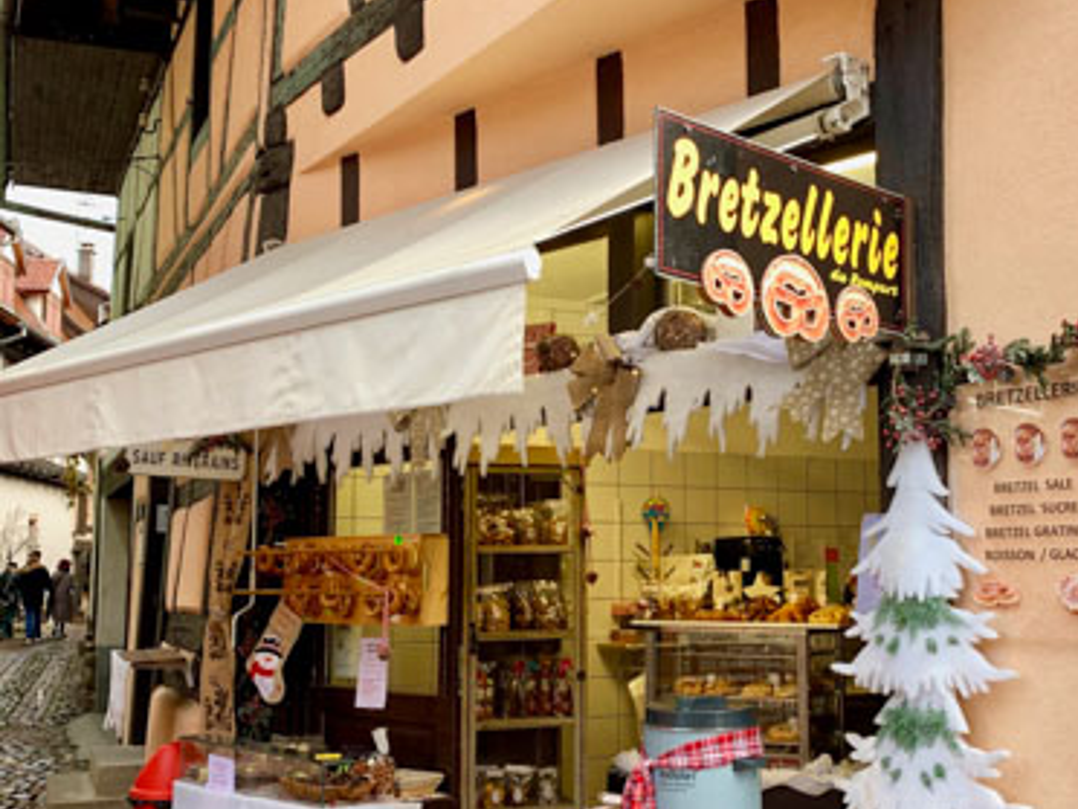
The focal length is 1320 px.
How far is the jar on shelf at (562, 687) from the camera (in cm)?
664.5
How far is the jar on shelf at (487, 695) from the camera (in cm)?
642.6
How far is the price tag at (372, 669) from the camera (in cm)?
645.3
